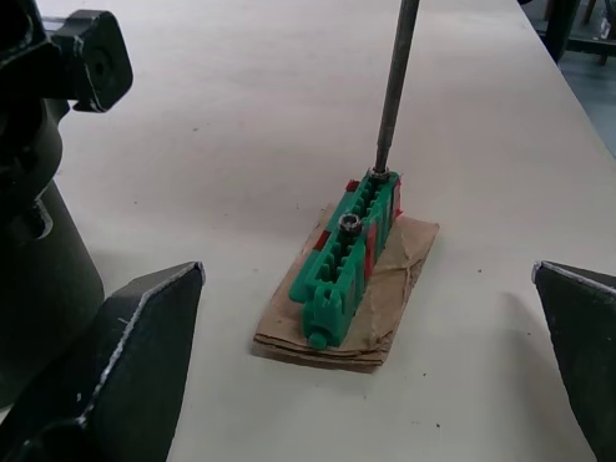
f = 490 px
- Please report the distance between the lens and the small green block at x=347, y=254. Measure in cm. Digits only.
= 9.9
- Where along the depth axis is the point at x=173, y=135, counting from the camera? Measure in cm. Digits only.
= 16.4
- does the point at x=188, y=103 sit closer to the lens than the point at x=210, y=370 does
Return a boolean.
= false
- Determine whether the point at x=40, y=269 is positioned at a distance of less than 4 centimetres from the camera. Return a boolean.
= false
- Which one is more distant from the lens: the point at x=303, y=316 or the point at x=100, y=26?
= point at x=303, y=316
